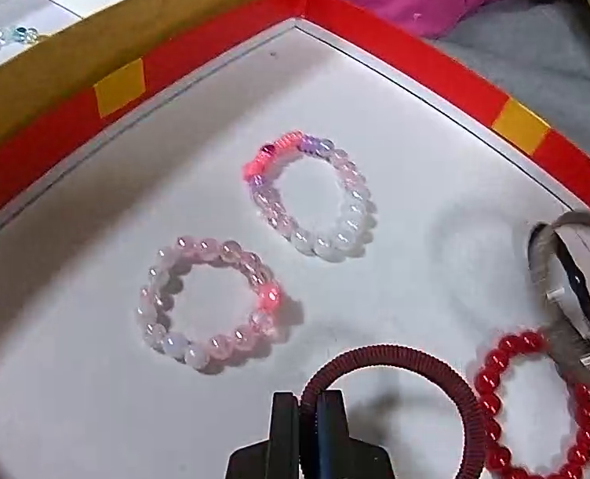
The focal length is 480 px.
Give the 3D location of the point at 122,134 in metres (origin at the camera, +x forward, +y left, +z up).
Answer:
(0.187, 0.071, 0.044)

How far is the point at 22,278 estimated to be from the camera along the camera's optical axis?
14.7cm

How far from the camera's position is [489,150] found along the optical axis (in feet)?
0.751

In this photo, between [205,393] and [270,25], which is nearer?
[205,393]

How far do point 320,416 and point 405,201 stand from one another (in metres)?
0.113

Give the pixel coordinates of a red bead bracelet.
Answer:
(534, 417)

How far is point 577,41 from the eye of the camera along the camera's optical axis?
359 mm

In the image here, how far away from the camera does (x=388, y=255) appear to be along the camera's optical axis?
177 mm

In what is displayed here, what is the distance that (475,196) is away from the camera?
0.206 meters

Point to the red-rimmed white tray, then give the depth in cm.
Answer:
(220, 56), 22.0 cm

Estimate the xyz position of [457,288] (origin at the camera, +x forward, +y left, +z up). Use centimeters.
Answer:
(17.4, -6.1, -1.8)

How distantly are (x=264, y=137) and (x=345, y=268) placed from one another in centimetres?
6.9

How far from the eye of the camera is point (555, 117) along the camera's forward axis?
0.283m

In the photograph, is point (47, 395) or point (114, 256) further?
point (114, 256)

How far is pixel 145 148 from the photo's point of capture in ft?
0.609

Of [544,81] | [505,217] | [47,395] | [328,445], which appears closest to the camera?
[328,445]

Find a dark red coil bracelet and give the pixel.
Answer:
[445, 394]

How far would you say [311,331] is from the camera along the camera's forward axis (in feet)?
0.503

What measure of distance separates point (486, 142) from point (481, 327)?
0.109 m

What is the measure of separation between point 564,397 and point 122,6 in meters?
0.222
